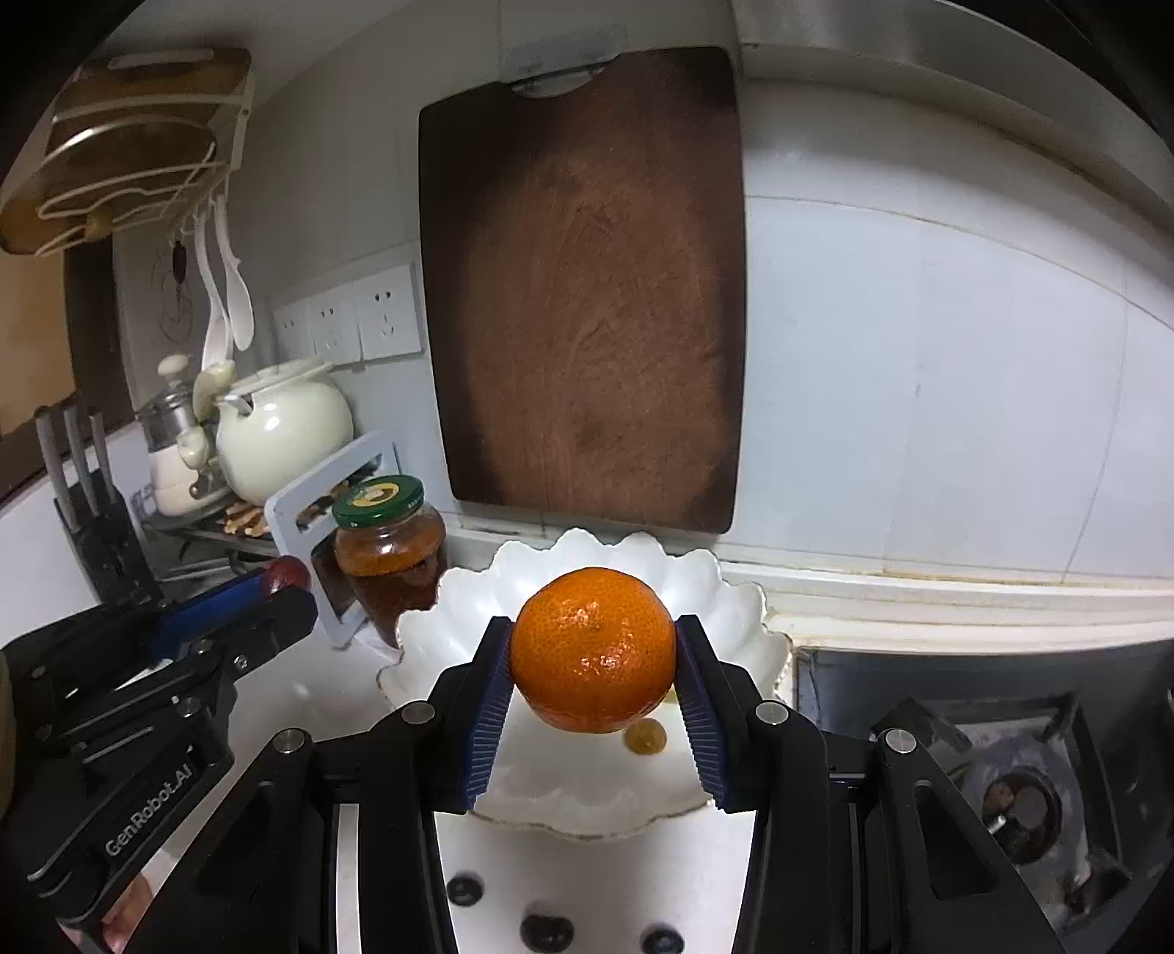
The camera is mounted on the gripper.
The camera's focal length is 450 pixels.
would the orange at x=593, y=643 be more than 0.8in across Yes
